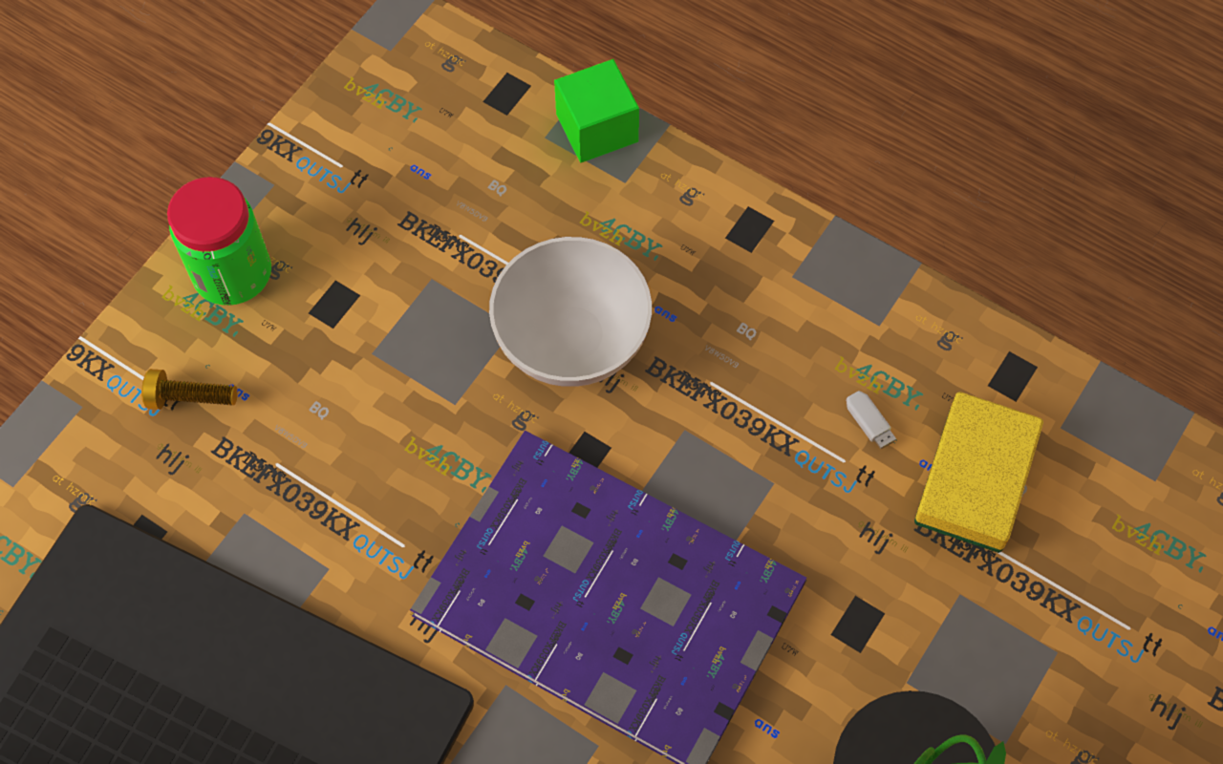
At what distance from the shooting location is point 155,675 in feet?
4.09

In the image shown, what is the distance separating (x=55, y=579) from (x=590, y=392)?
41.6cm

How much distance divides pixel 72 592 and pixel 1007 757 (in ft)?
2.22

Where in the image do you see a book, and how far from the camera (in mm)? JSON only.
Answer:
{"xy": [610, 600], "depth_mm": 1265}

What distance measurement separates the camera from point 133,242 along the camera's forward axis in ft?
7.66

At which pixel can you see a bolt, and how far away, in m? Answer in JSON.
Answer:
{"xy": [182, 391], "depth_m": 1.330}

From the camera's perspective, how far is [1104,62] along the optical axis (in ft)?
8.04

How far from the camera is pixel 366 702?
48.68 inches

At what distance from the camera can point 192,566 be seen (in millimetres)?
1280

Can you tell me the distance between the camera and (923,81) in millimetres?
2439

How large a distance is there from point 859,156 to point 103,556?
4.528 feet

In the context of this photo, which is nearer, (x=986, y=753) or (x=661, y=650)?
(x=986, y=753)

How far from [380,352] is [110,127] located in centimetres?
120.6

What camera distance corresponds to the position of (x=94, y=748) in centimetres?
122.2

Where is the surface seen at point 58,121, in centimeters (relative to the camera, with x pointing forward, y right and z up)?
(241.6, -75.8, 35.7)

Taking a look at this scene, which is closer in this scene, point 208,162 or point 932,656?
point 932,656

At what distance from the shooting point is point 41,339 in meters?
2.27

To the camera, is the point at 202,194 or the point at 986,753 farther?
the point at 202,194

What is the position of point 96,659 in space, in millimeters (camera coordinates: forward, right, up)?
(1249, -365, -197)
